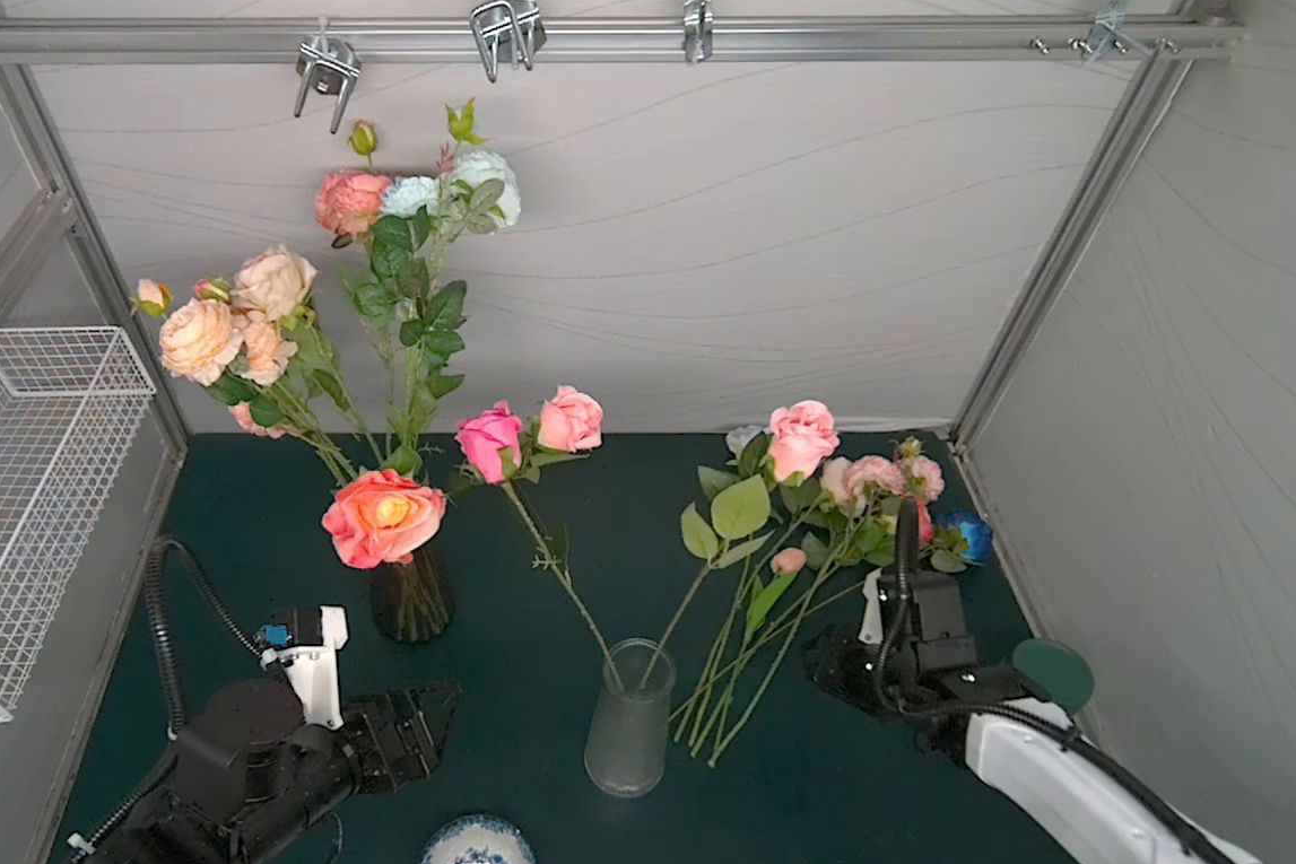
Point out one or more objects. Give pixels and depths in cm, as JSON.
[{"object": "clear ribbed glass vase", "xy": [628, 729], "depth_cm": 85.6}, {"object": "peach pink peony spray", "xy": [243, 332], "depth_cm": 72.1}, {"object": "white wire basket", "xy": [0, 441], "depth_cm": 78.8}]
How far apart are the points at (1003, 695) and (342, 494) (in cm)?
50.8
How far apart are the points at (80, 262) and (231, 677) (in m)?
0.69
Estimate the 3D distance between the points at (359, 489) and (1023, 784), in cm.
50.4
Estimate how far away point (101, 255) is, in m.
1.02
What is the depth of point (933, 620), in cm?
68.2
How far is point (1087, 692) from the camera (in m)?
0.86
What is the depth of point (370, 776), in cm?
59.6
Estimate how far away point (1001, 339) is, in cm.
114.6
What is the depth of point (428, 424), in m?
0.86
